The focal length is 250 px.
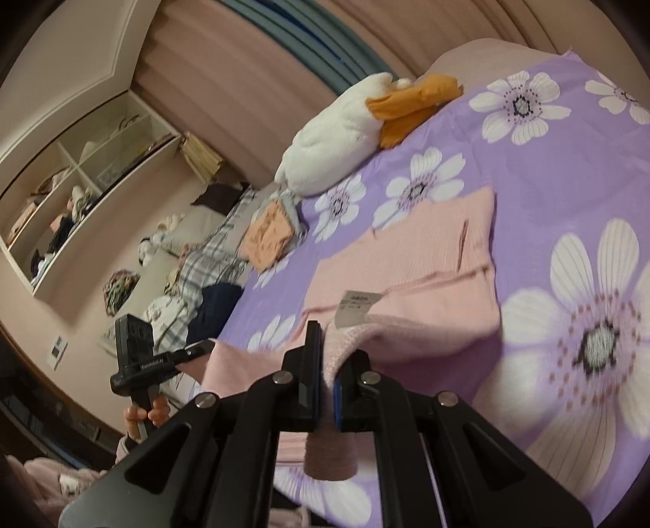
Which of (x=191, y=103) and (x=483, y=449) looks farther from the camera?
(x=191, y=103)

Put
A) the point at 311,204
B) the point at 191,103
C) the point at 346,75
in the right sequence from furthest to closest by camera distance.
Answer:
the point at 191,103
the point at 346,75
the point at 311,204

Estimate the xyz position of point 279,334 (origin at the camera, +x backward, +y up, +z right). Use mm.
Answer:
(-540, -155, -106)

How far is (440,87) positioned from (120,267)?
6.582ft

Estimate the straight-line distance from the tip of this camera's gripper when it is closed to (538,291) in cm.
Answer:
22.0

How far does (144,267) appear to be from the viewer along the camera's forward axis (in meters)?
1.38

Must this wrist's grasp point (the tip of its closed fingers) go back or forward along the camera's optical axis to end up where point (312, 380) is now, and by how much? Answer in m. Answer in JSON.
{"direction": "back", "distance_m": 0.049}

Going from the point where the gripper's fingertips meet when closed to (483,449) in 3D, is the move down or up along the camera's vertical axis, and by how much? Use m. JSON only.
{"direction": "down", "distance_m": 0.016}

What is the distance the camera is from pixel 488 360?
188 millimetres

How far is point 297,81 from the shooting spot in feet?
3.84

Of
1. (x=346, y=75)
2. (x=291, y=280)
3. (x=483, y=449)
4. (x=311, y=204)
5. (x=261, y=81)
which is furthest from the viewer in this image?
(x=261, y=81)

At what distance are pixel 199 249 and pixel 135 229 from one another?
687mm

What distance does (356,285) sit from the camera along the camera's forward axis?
1.441ft

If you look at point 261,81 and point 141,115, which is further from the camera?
point 141,115

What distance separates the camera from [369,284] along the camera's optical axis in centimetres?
41.4

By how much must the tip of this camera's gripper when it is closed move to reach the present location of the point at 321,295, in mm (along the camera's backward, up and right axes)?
(-376, -24, -10)

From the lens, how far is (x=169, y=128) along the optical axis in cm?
152.4

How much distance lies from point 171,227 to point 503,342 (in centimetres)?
187.7

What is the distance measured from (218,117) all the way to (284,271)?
1457mm

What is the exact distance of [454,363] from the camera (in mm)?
206

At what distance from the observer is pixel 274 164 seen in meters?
1.71

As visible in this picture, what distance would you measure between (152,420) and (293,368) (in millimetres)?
324

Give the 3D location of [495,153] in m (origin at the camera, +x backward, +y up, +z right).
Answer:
(-0.356, 0.211, 0.318)

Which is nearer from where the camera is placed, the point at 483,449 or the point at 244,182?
the point at 483,449

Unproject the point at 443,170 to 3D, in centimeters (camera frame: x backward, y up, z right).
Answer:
(-46.3, 20.3, 25.1)

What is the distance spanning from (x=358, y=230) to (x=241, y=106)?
1.44 meters

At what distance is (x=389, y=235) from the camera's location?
0.46 metres
